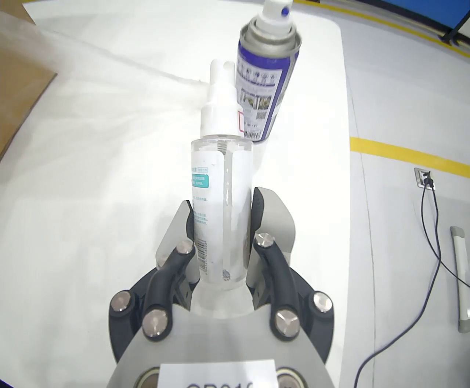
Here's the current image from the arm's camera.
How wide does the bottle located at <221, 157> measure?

About 3.4 centimetres

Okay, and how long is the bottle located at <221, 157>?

About 13.5 centimetres

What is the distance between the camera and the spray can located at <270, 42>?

About 10.7 centimetres

